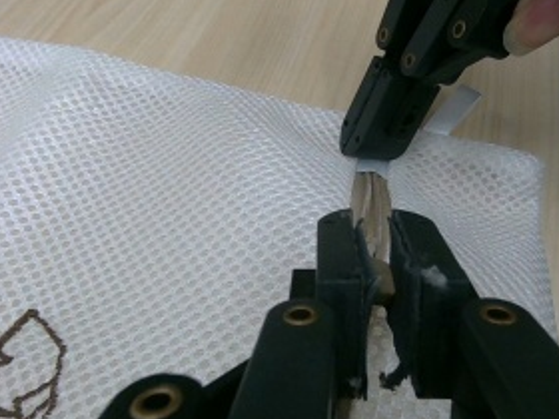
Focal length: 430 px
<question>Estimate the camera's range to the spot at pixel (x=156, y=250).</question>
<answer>Somewhere near 166 millimeters.</answer>
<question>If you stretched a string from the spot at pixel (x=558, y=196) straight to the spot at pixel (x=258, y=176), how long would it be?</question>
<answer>My estimate is 128 millimeters.</answer>
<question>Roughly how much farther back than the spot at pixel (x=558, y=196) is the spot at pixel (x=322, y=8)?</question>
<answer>66 millimeters.</answer>
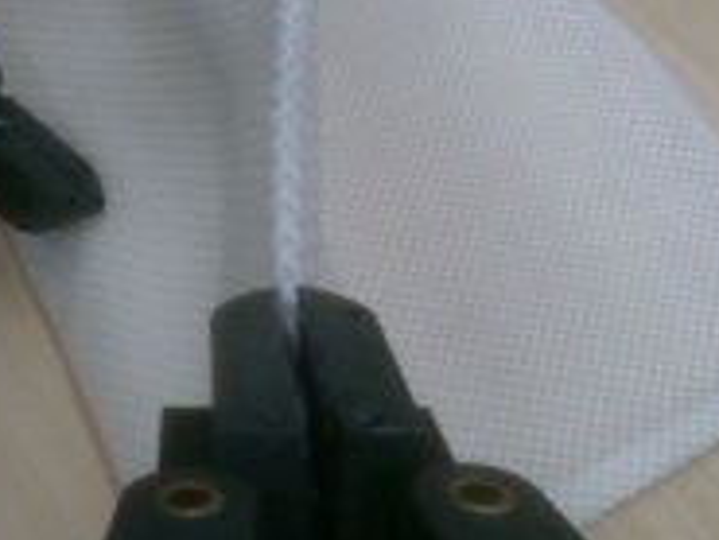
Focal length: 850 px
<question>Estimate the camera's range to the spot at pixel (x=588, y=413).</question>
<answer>Somewhere near 263 millimeters.</answer>
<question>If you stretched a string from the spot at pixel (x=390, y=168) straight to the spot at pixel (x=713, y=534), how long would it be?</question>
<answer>My estimate is 143 millimeters.</answer>
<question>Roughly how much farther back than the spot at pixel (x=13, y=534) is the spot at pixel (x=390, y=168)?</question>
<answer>72 millimeters.</answer>
